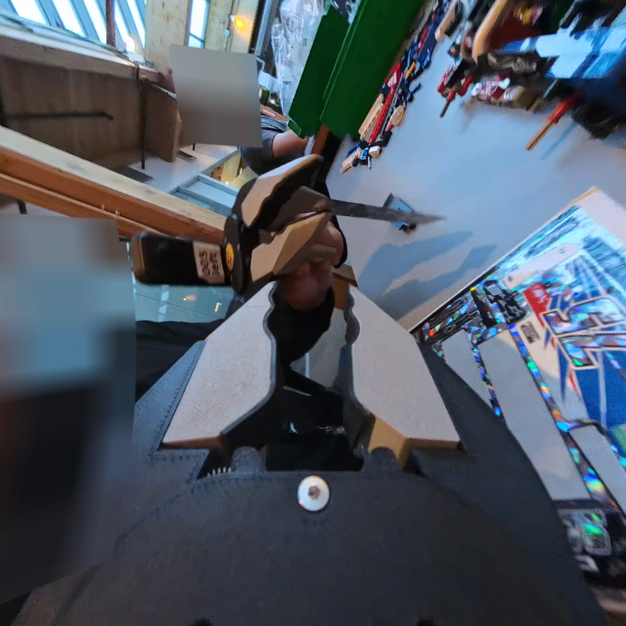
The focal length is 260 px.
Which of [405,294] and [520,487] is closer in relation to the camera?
[520,487]

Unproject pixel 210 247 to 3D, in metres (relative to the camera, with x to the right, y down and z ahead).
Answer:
(-0.103, -0.066, 0.266)

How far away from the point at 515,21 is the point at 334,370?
2000mm

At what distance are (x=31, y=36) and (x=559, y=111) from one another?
13.804 feet

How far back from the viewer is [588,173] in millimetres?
142

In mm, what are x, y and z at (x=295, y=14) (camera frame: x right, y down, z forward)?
(-47, -825, 725)

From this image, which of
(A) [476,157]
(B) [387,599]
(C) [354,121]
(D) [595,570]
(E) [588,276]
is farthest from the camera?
(C) [354,121]

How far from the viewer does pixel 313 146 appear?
862mm

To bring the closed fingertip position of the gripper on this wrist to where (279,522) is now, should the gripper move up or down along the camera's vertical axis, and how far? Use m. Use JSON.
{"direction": "down", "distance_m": 0.051}

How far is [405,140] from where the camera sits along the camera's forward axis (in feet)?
1.263

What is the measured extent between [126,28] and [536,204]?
22.099 ft

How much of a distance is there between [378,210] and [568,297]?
11.7 centimetres

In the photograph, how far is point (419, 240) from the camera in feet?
0.894

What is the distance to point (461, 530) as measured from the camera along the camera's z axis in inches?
1.78

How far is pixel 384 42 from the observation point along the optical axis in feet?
1.779

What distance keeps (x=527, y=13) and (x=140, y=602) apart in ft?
1.009

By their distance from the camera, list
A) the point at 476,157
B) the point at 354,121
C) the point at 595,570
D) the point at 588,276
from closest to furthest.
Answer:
the point at 595,570 → the point at 588,276 → the point at 476,157 → the point at 354,121

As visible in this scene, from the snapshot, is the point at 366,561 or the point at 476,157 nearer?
the point at 366,561

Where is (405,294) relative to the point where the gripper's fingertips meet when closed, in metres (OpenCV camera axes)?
(0.094, -0.005, 0.114)

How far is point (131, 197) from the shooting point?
1008 mm

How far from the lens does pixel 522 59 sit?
0.444ft

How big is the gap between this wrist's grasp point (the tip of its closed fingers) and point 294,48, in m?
0.977

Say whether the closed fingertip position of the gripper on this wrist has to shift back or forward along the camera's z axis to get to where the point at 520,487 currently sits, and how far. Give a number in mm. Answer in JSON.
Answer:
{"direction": "back", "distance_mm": 98}

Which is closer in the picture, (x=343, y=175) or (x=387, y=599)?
(x=387, y=599)

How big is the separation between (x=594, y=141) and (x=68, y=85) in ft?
16.021

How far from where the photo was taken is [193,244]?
25.1cm

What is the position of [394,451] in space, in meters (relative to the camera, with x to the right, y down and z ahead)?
(0.020, 0.034, 0.064)
